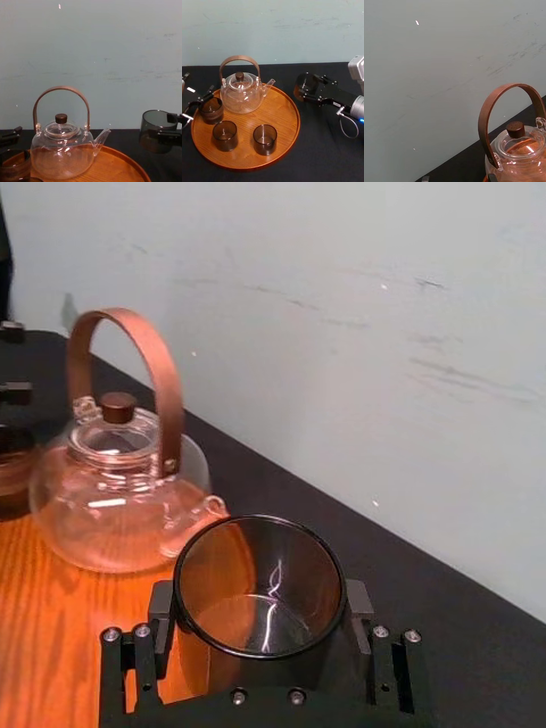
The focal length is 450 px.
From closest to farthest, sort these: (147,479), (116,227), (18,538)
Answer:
(147,479), (18,538), (116,227)

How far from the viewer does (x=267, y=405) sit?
20.41 inches

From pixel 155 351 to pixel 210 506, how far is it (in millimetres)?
107

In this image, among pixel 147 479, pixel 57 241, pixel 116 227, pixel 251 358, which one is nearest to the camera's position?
pixel 147 479

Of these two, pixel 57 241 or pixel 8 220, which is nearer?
pixel 57 241

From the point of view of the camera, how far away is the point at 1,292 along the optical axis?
95.0 centimetres

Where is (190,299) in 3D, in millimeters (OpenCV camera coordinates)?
(-104, -195, 559)

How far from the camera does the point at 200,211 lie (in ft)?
1.66

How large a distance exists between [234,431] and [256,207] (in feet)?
0.82

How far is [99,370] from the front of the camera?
70.8 cm

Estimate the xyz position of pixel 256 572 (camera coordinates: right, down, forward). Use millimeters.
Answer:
(-8, 54, 206)

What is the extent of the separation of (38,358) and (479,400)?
0.66m

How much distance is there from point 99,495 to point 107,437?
0.04 meters

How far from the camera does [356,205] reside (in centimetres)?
38.4

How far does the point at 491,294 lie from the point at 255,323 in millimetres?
242

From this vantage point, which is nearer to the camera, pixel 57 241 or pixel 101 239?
pixel 101 239

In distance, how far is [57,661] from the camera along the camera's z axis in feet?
0.89

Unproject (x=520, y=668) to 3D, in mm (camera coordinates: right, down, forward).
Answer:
(175, 151, 324)

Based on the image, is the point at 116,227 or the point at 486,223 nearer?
the point at 486,223

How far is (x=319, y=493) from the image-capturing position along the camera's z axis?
18.86 inches

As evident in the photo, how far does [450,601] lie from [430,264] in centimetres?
26.9

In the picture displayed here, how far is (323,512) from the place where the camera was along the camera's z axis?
0.45 metres

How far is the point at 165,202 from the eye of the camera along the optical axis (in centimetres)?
54.0
